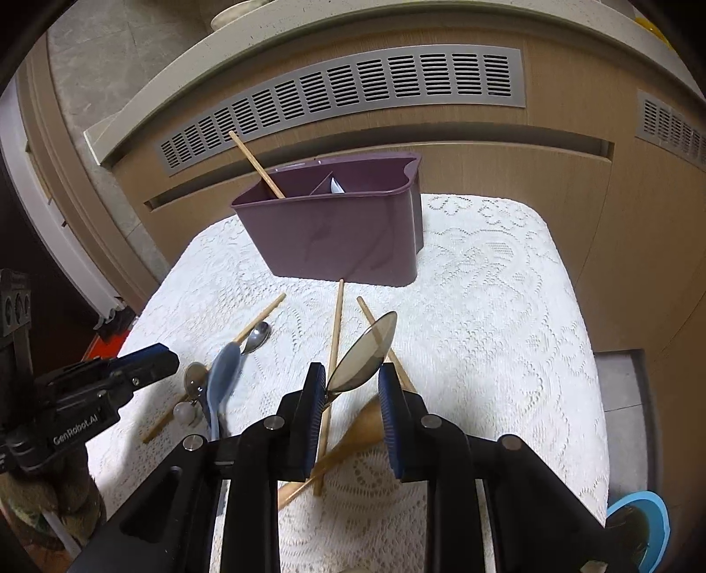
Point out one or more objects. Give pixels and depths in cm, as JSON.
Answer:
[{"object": "large metal spoon", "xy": [364, 353], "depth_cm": 14.0}, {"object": "blurred blue spoon", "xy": [223, 384], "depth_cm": 22.0}]

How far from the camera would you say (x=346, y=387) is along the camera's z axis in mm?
131

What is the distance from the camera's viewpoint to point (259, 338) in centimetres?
25.7

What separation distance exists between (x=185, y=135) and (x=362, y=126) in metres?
0.30

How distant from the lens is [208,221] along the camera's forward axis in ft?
1.56

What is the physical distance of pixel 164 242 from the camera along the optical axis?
1.812 ft

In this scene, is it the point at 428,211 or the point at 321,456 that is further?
the point at 428,211

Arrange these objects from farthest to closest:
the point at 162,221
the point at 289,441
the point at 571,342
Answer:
the point at 162,221 → the point at 571,342 → the point at 289,441

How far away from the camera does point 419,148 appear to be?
30.3 cm

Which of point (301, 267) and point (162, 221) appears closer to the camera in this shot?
point (301, 267)

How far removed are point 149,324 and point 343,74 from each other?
439 millimetres

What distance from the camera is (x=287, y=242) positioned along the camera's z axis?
26.7cm

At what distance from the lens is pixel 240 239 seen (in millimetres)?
407

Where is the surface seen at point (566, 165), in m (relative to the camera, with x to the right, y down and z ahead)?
(0.288, -0.180, 0.245)

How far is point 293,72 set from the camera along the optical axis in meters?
0.25

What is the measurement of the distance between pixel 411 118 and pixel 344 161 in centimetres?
11.2

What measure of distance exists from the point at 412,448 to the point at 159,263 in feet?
2.45

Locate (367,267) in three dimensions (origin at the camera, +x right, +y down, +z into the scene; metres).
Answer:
(0.015, -0.030, 0.257)
